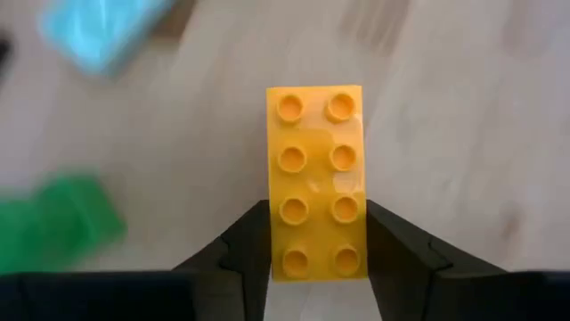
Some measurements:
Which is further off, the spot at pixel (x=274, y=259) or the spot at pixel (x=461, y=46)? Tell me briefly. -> the spot at pixel (x=461, y=46)
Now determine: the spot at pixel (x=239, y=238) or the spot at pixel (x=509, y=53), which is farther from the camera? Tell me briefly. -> Probably the spot at pixel (x=509, y=53).
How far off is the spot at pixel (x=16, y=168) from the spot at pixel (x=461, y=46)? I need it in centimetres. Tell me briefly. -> About 20.8 centimetres.
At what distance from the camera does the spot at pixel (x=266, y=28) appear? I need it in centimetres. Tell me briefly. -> Maybe 13.2 centimetres.
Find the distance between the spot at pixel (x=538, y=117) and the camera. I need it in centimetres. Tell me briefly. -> Looks like 12.6 centimetres.
